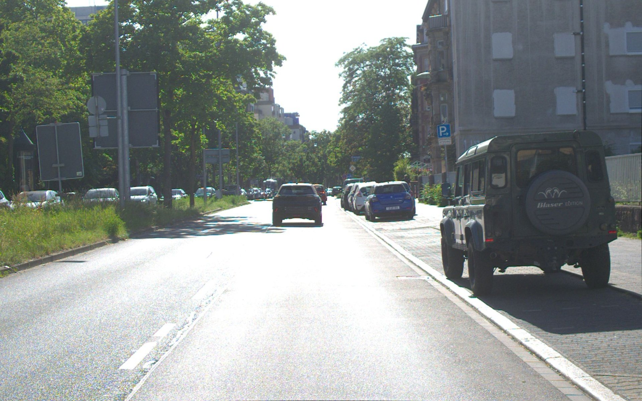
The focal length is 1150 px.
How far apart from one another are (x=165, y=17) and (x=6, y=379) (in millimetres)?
41466

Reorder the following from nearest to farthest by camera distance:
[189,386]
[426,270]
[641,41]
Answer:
1. [189,386]
2. [426,270]
3. [641,41]

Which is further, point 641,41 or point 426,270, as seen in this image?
point 641,41

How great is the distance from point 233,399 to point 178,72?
4161 centimetres

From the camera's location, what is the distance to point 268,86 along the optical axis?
161ft

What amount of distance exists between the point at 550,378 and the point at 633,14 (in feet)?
220

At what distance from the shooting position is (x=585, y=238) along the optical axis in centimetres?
1405

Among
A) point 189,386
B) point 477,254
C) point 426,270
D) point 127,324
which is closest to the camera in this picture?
point 189,386

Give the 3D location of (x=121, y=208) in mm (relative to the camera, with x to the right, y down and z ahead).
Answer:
(-5506, 342, 31988)

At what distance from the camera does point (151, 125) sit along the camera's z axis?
139 feet

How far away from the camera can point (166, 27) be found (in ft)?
163

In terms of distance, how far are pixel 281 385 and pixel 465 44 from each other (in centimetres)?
6614

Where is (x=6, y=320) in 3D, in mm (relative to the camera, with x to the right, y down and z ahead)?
(-3422, 1354, 12537)

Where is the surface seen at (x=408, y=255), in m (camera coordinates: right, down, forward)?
(1.87, 1.23, 23.99)

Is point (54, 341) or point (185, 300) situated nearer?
point (54, 341)

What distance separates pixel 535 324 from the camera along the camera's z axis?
475 inches

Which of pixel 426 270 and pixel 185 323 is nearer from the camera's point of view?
pixel 185 323

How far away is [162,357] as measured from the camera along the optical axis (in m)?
9.94

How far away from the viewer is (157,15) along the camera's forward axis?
47.6 meters

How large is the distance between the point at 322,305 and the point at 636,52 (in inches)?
2463

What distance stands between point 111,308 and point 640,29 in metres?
63.8

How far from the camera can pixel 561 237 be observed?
46.0 feet

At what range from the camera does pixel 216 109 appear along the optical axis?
199 ft
